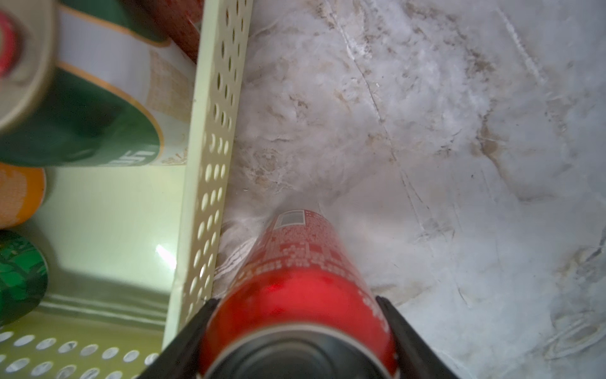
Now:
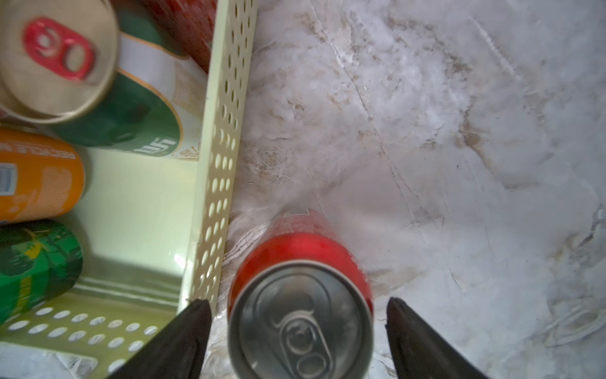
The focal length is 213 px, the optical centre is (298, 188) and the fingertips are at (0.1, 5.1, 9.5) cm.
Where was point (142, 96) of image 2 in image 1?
[101, 100]
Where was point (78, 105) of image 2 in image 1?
[5, 113]
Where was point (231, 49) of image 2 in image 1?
[225, 34]
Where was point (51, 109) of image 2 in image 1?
out of view
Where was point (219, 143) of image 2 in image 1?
[209, 151]
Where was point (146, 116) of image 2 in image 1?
[109, 127]
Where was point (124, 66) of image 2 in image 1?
[68, 57]
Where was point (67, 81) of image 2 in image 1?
out of view
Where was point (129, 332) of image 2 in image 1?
[106, 360]
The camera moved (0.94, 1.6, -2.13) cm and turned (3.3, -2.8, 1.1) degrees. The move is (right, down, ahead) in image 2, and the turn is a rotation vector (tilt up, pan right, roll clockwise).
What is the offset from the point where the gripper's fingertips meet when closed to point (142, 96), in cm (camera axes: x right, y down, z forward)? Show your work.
Match in image 1: (101, 100)
Lens distortion: small
With the camera's turn undone = (101, 100) rotated by (-3.3, 2.8, -1.1) degrees = (122, 121)
Parallax in y = 121 - 96 = 25 px
Pixels from centre = 121 - 188 = -67 px
Depth = (focal length · move down - pixels from centre · move ahead) / parallax = (213 · 1.6 - (-67) · (-2.13)) / 25 = (340.8 - 142.71) / 25 = 198.09 / 25 = 7.9 cm
Right of the camera ≈ -5.8 cm
Down from the camera ≈ -3.2 cm
Offset = (right, down, depth) - fingertips = (-5.8, -3.2, 7.9) - (0.1, 5.1, 9.5) = (-5.9, -8.3, -1.6) cm
Would closing now pinch that exact spot? no
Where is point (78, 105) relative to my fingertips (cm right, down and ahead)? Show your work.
Match in image 1: (5, 113)
Lens distortion: small
With the camera's turn undone = (5, 113) rotated by (-3.3, 2.8, -1.1) degrees = (37, 136)
Parallax in x = 37 - 78 = -41 px
Pixels from centre = 37 - 298 = -261 px
Depth = (focal length · move right - pixels from centre · move ahead) / parallax = (213 · 0.94 - (-261) · (-2.13)) / (-41) = (200.22 - 555.93) / (-41) = -355.71 / (-41) = 8.7 cm
Right of the camera ≈ -9.0 cm
Down from the camera ≈ -3.2 cm
Offset = (right, down, depth) - fingertips = (-9.0, -3.2, 8.7) - (0.1, 5.1, 9.5) = (-9.1, -8.3, -0.8) cm
Would closing now pinch that exact spot? no
